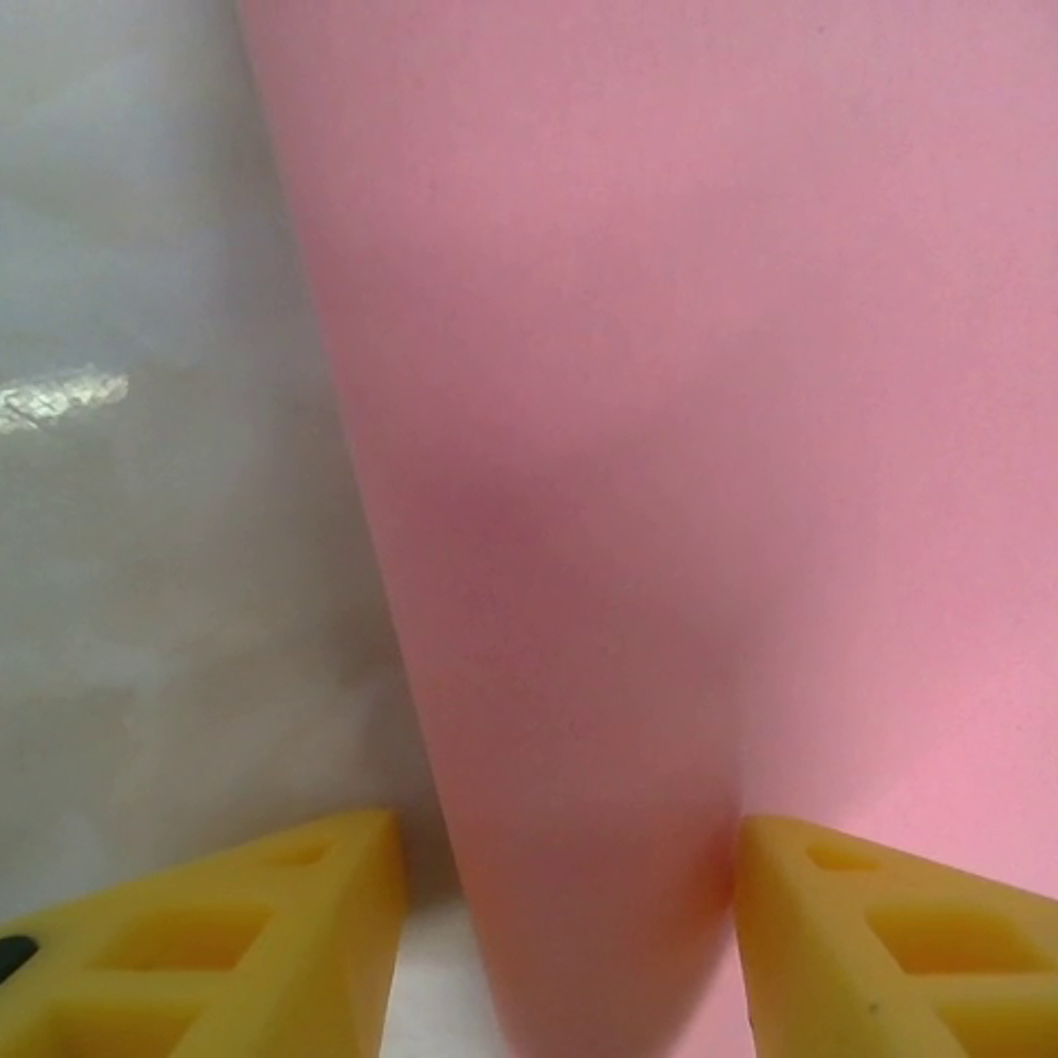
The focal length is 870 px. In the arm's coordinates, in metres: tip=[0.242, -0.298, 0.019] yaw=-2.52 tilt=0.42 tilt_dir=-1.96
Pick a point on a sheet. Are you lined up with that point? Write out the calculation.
Sheet: pixel (708, 397)
Going straight down, the gripper lands at: (558, 837)
Offset right in the image: about 0.017 m
Offset up in the image: about 0.048 m
Image right, in the arm's axes = (cos(yaw), sin(yaw)) = (cos(-2.52), sin(-2.52)) = (-0.813, -0.582)
Image up, in the arm's axes = (-sin(yaw), cos(yaw)) = (0.582, -0.813)
Move = offset right * image right + offset up * image up = 0.017 * (-0.813, -0.582) + 0.048 * (0.582, -0.813) = (0.014, -0.049) m
New position = tip + move = (0.242, -0.298) + (0.014, -0.049) = (0.256, -0.347) m
Distance to move = sqrt(0.014^2 + (-0.049)^2) = 0.051 m
Lined up (within 0.02 m)? 0.051 >= 0.02, so no
